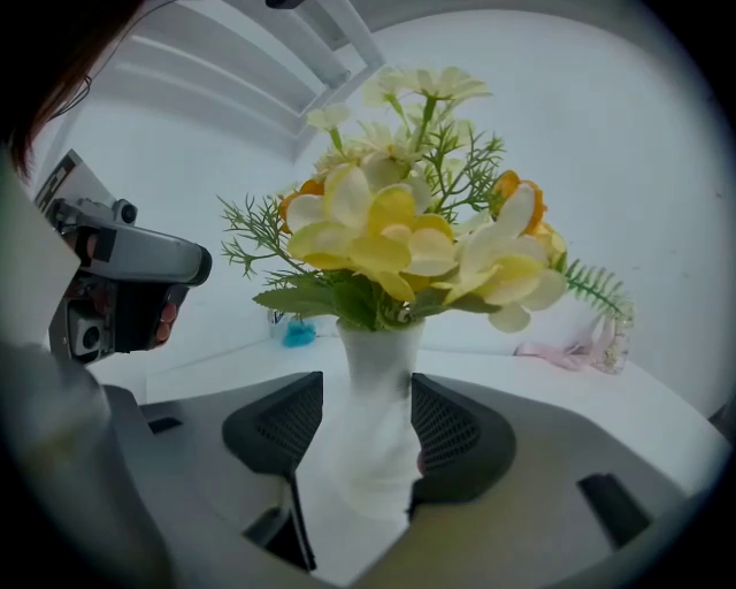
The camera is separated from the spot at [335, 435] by 8.2 inches.
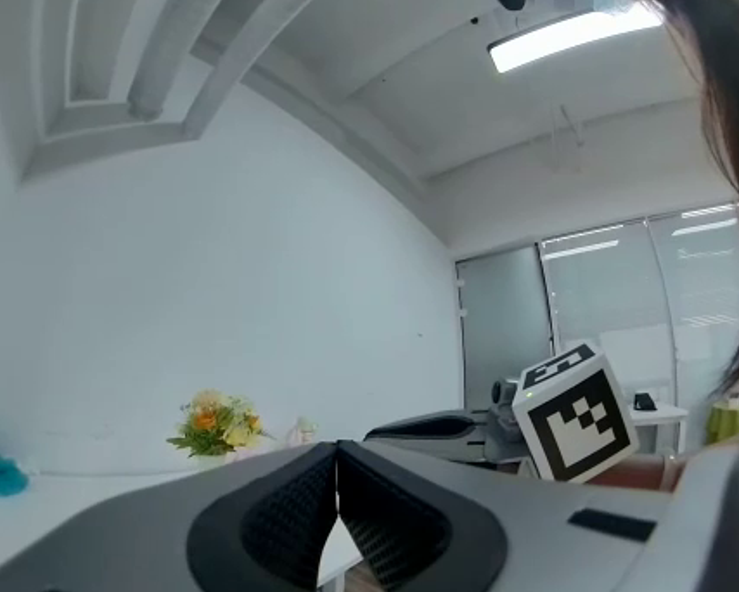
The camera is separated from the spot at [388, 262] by 68.2 inches.
